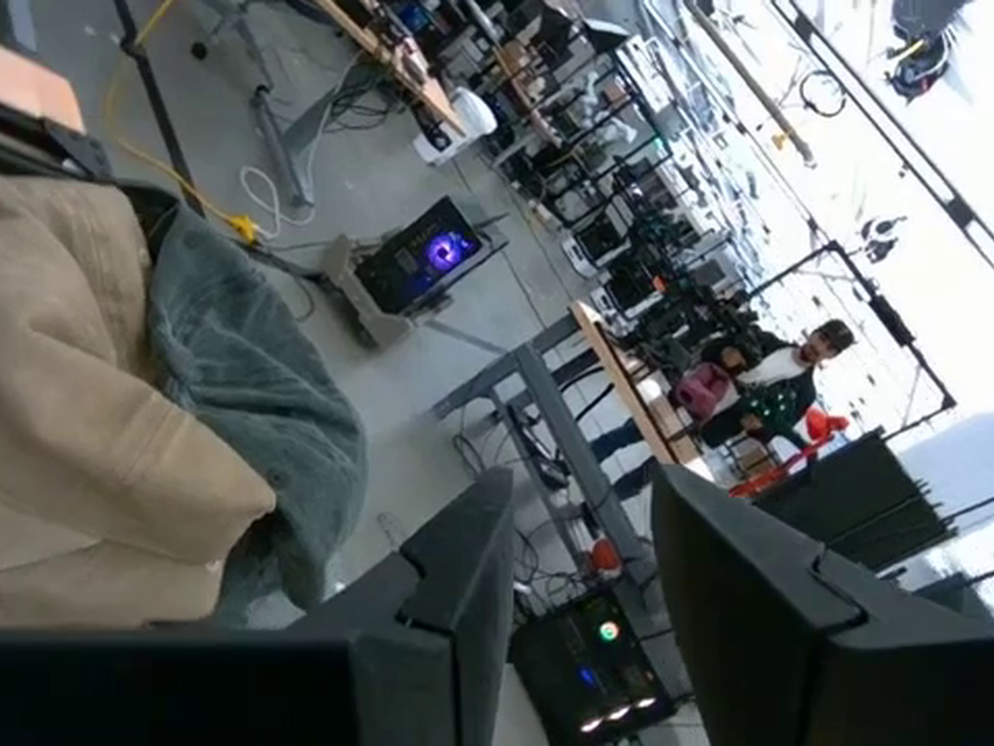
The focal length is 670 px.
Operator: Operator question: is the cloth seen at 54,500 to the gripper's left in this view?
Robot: Yep
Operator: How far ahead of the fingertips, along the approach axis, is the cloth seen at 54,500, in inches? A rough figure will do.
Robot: Roughly 4 in
